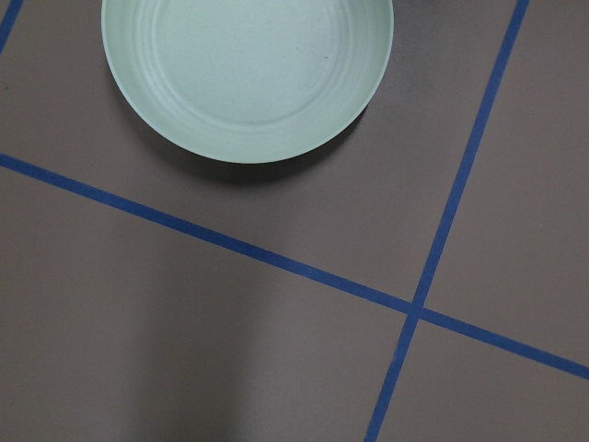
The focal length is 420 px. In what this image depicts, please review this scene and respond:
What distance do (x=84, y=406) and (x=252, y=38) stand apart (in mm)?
336

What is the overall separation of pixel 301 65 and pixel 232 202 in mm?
128

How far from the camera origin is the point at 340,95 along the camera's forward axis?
13.69 inches

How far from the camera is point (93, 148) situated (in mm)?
355

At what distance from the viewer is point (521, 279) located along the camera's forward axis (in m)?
0.363

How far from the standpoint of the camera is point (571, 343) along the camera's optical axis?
36.2cm

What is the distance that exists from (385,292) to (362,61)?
193mm

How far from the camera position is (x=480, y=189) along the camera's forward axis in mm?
364

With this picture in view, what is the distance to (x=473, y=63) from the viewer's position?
36.7 centimetres

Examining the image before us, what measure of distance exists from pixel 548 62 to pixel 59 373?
1.616ft

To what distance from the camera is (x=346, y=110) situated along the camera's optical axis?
340 mm

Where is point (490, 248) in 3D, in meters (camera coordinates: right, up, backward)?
(0.168, -0.024, -0.362)

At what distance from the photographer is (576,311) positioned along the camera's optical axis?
0.363 meters

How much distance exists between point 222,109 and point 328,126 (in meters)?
0.089

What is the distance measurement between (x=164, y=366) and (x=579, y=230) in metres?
0.371

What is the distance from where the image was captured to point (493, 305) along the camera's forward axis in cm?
36.1

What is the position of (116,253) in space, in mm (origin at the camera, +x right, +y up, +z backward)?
(-148, -28, -353)

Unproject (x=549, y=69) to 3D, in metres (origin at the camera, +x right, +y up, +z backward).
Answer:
(0.223, 0.131, -0.370)
